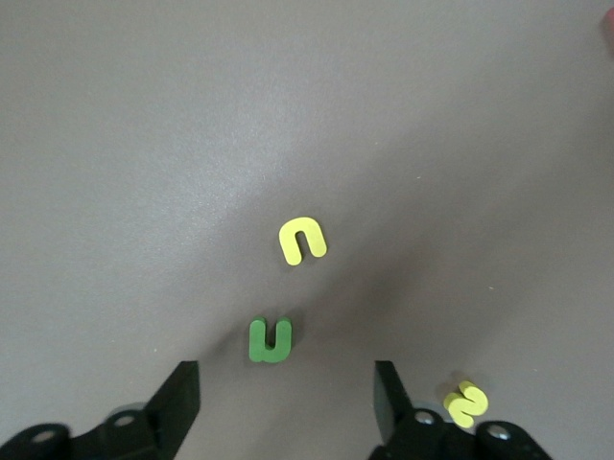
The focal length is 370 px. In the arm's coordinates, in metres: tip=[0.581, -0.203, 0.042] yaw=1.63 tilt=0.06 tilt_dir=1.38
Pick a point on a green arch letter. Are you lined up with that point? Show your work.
Green arch letter: pixel (271, 339)
Where the gripper would land: (286, 337)
Offset right in the image ≈ -0.009 m
Offset up in the image ≈ -0.002 m
Image right, in the arm's axes = (cos(yaw), sin(yaw)) = (cos(1.63), sin(1.63)) = (-0.059, 0.998)
Image up, in the arm's axes = (-sin(yaw), cos(yaw)) = (-0.998, -0.059)
Move = offset right × image right + offset up × image up = -0.009 × (-0.059, 0.998) + (-0.002) × (-0.998, -0.059) = (0.003, -0.009) m
Goal = tip + move = (0.581, -0.203) + (0.003, -0.009) = (0.584, -0.212) m
Length of the move = √(0.003² + (-0.009)²) = 0.009 m
Lined up (within 0.02 m)? 0.009 < 0.02, so yes
